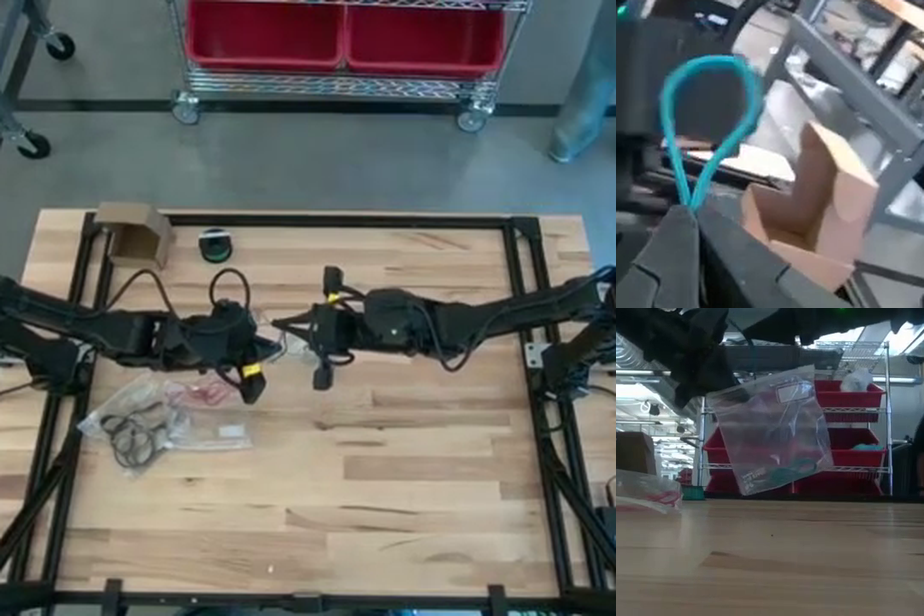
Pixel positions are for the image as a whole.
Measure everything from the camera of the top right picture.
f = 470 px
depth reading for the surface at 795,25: 2.472 m.
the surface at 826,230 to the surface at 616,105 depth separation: 0.360 m.
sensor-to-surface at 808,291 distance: 0.071 m.
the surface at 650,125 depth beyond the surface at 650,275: 0.076 m.
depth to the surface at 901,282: 2.235 m.
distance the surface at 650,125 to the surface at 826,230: 0.381 m.
